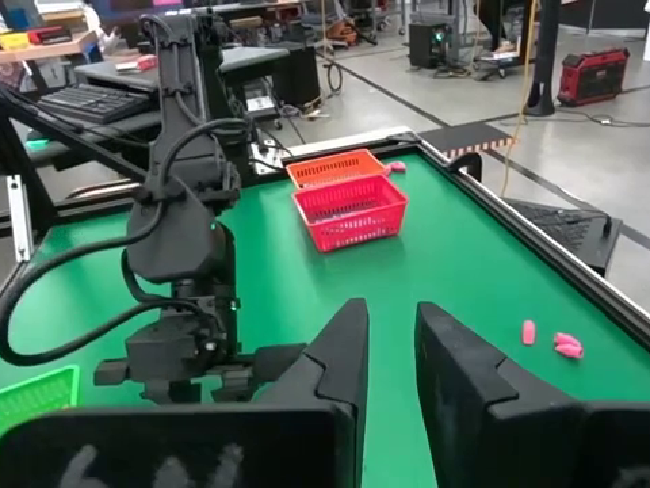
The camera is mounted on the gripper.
- Tell me the distance from the viewpoint to the spot at pixel (x=515, y=53).
- Approximately 14.0 ft
- Between the spot at pixel (x=85, y=87) and the spot at pixel (x=359, y=50), which is further from where the shot was taken?
- The spot at pixel (x=359, y=50)
- How far is the spot at pixel (x=252, y=231) from where the picture was taken?
- Approximately 2.3 ft
- Where along the depth axis is the spot at pixel (x=471, y=79), counting from the camera?
- Approximately 13.3 ft
- The spot at pixel (x=316, y=262) is how far from the camera?
- Approximately 2.0 ft
- How far off is the spot at pixel (x=252, y=231) from the spot at pixel (x=85, y=87)?
- Approximately 3.2 ft
- Distance of the spot at pixel (x=471, y=79) relative to the spot at pixel (x=309, y=427)?
- Approximately 14.9 ft
- Any idea how far the spot at pixel (x=515, y=53) is from the spot at pixel (x=359, y=50)?
- Approximately 6.0 ft
